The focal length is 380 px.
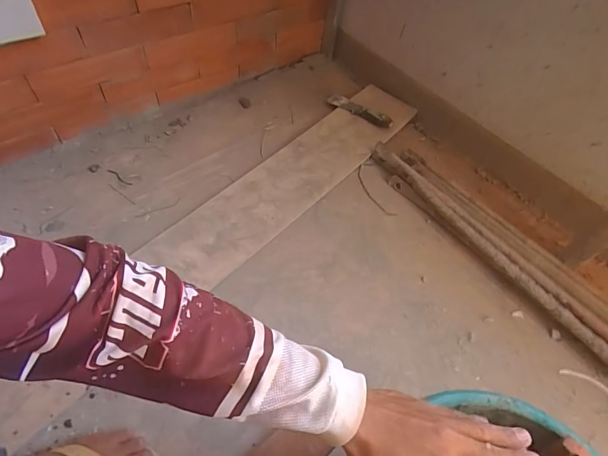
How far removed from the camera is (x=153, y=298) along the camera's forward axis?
0.309 metres

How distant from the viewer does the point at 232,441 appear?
552 mm

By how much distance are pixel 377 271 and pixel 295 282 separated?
0.508ft

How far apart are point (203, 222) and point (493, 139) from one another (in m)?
0.683

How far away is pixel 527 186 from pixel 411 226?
1.014 ft

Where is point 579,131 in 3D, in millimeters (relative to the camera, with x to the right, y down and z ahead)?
(520, -186, 722)

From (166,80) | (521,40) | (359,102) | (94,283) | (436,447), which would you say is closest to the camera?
(94,283)

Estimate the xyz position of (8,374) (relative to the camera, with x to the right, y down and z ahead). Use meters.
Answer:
(-0.227, 0.111, 0.298)

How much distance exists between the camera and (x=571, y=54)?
0.673 m

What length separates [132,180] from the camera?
2.571ft

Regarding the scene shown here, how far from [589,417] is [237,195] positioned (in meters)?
0.706

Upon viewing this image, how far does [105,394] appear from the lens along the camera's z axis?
0.572m

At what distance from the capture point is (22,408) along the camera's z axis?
0.537 metres

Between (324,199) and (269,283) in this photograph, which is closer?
(269,283)

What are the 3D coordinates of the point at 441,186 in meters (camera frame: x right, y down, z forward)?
(0.297, -0.092, 0.831)

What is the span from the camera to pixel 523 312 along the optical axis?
72.1 centimetres

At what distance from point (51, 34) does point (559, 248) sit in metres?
1.071

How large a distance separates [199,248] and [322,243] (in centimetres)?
23.3

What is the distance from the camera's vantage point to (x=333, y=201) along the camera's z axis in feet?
2.644

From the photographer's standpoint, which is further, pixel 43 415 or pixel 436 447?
pixel 43 415

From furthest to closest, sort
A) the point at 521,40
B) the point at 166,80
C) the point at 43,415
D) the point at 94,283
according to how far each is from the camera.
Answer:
the point at 166,80, the point at 521,40, the point at 43,415, the point at 94,283

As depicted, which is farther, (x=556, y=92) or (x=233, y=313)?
(x=556, y=92)

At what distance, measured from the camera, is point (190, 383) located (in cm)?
34.2
